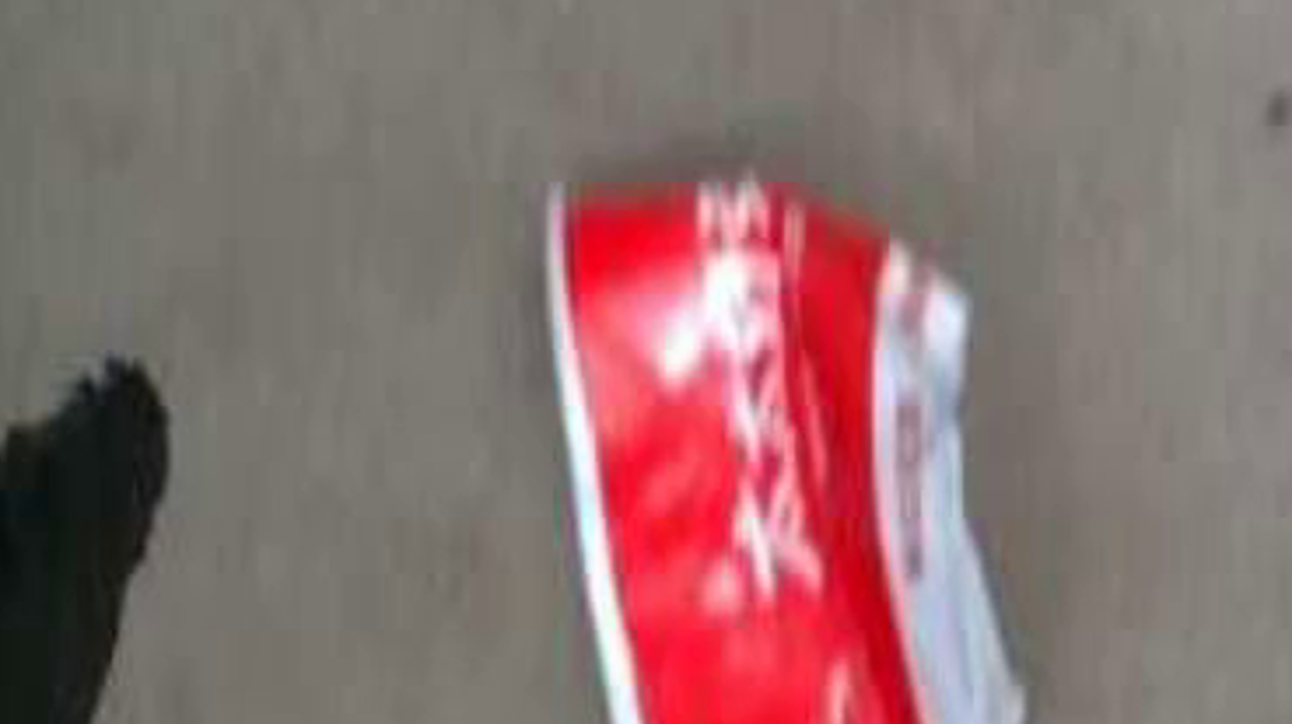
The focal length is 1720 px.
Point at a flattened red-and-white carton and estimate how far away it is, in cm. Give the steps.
Pixel: (782, 606)
Opposite edges: (593, 629), (985, 575)
Span in the image = √((985 - 593)² + (629 - 575)²) = 396 px
Physical span ≈ 10.0 cm
Depth = focal length × physical span / span in the image = 1720 × 10.0 / 396 = 43.4 cm
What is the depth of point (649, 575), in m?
0.429
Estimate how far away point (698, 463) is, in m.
0.428
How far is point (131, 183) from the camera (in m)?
0.427
